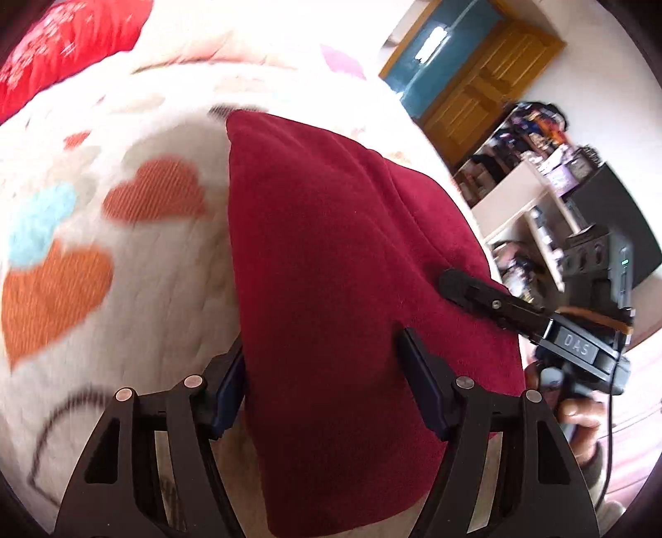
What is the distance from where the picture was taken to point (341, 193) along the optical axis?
14.4cm

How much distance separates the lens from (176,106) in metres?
0.236

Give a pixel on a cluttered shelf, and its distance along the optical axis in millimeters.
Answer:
(529,174), 1122 millimeters

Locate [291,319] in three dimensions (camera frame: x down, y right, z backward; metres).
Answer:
(0.019, -0.015, -0.103)

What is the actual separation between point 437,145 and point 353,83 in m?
2.375

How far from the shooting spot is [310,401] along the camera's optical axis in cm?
9.1

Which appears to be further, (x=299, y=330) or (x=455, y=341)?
(x=455, y=341)

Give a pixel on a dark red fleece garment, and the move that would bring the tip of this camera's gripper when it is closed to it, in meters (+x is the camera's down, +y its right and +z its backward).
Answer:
[331,256], offset (-0.042, 0.002, 0.013)

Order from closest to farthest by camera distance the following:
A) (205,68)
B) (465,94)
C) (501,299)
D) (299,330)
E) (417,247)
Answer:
(299,330) < (501,299) < (417,247) < (205,68) < (465,94)

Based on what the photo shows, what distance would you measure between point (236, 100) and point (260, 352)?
1.147ft

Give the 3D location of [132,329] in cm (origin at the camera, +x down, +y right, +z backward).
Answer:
(3.3, -11.3, -11.4)

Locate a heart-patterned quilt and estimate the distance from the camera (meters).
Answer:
(124,289), 0.122 meters

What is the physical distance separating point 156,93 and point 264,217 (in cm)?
32.7

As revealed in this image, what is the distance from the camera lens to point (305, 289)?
109 millimetres

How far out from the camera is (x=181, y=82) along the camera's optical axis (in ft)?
0.851

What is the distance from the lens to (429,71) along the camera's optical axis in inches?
84.69

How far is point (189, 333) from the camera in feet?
0.432

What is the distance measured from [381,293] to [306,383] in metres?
0.056

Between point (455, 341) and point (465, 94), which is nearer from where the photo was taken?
point (455, 341)

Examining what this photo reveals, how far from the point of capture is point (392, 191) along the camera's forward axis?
0.186 meters

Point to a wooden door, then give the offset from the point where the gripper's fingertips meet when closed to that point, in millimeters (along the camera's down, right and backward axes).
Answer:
(476, 91), offset (-1938, 1556, -1711)
